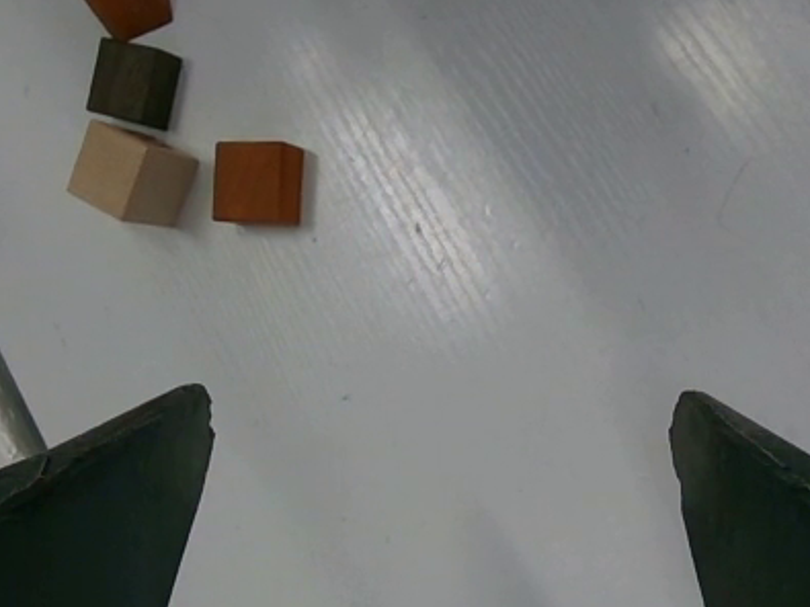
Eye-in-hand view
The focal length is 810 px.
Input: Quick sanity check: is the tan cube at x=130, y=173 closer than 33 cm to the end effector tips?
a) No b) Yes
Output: b
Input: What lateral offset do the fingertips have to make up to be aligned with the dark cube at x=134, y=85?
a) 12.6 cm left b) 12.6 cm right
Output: a
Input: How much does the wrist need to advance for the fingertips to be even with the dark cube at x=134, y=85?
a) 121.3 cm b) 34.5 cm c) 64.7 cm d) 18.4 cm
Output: d
